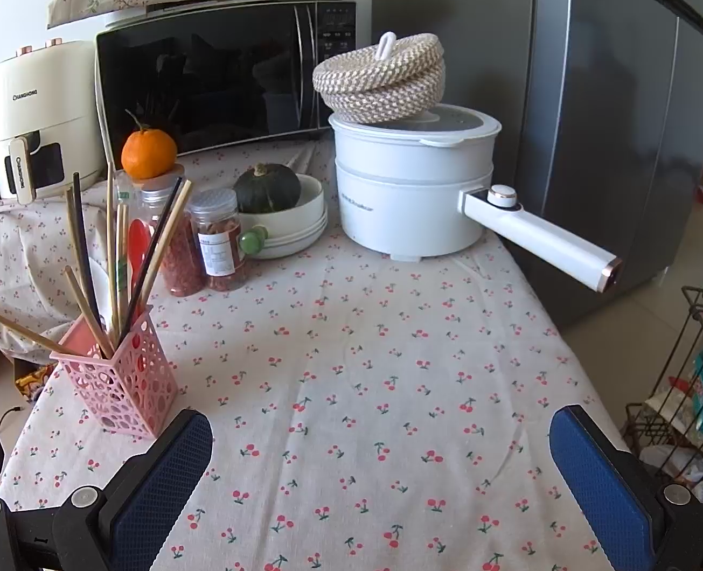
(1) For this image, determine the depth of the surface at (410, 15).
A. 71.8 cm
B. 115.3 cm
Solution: A.
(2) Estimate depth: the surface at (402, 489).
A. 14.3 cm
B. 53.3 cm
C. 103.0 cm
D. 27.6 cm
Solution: D.
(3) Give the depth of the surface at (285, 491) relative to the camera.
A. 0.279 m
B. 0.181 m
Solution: A.
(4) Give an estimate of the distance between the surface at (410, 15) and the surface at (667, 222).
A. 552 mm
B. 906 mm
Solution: B.
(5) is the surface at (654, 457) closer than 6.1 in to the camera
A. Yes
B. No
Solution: B.
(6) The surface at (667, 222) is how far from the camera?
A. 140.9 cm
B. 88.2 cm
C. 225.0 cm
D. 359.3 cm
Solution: B.
